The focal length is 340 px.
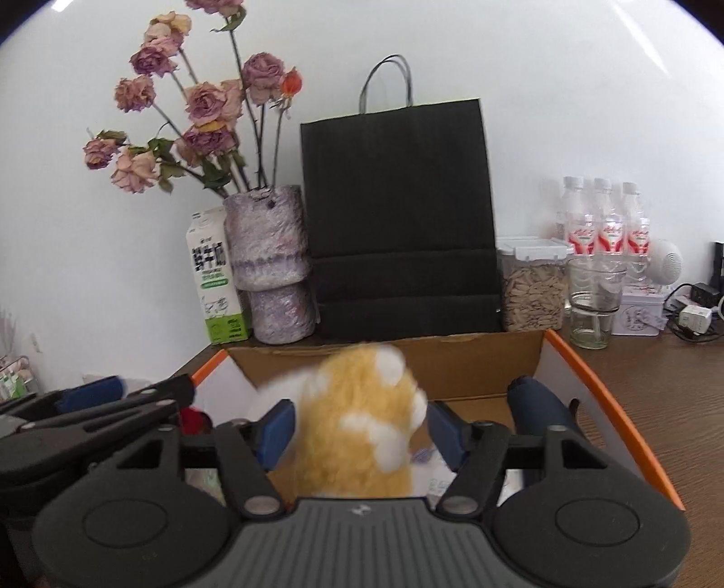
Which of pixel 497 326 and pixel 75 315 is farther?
pixel 75 315

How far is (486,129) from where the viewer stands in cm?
45.0

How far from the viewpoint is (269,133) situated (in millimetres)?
460

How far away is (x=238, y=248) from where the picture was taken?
18.59 inches

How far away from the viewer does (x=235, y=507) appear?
2.18 inches

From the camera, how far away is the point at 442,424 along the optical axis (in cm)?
10.9

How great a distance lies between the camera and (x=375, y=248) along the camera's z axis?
17.79 inches

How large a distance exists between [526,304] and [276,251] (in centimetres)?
36.7

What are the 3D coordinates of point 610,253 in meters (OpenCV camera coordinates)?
(0.403, -0.118, 0.429)

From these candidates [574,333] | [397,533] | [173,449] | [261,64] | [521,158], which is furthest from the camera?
[521,158]

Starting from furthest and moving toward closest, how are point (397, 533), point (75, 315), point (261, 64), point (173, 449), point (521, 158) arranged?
point (75, 315), point (521, 158), point (261, 64), point (173, 449), point (397, 533)

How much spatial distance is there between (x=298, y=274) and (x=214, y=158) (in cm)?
24.1

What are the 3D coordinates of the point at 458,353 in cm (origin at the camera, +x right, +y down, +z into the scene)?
(9.0, 2.5, 30.8)

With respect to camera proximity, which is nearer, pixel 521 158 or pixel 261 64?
pixel 261 64

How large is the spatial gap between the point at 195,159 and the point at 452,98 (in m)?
0.427

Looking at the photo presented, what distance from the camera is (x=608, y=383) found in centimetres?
30.3

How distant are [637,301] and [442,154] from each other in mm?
352

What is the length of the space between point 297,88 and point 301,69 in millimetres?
251

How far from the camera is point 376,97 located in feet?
1.491

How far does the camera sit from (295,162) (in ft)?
1.702

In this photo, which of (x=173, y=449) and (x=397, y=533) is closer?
(x=397, y=533)

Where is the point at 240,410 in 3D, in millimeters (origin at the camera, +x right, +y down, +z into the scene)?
(-125, 86, 322)

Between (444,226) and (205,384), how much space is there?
0.341 m
